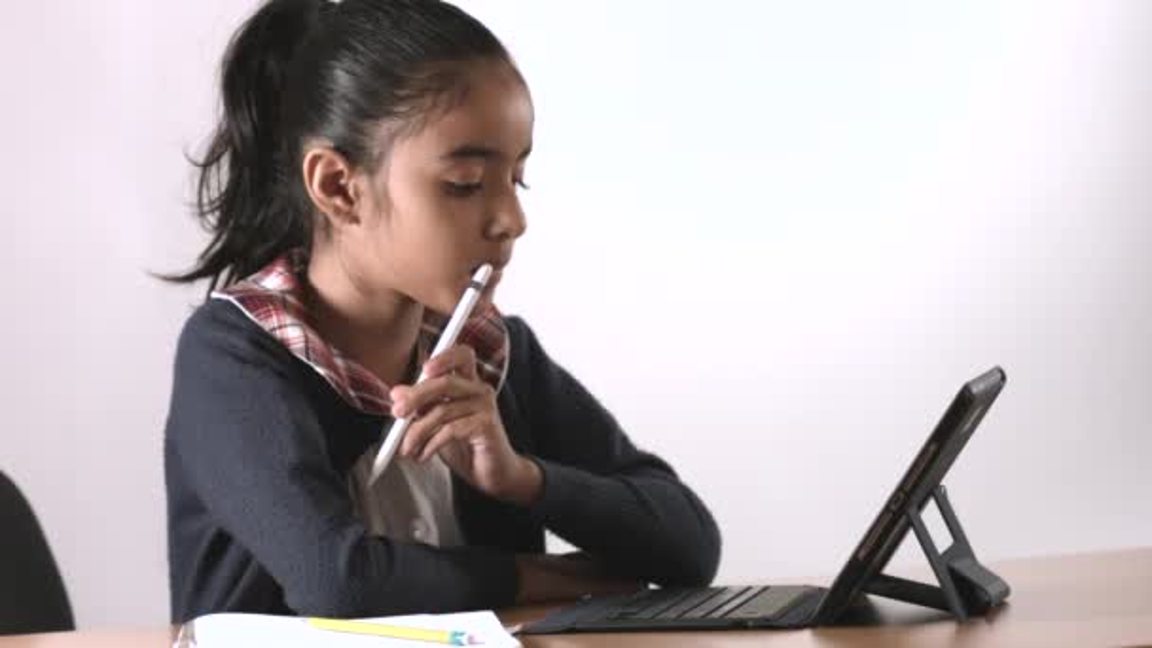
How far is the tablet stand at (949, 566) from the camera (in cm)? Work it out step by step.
Edges: (914, 509), (983, 616)
True size ~ 8.1 cm
Apparent size = sqrt((983 - 914)**2 + (616 - 509)**2) = 127 px
Focal length ~ 3340 px
Depth = focal length * true size / apparent size = 3340 * 8.1 / 127 = 213.0 cm
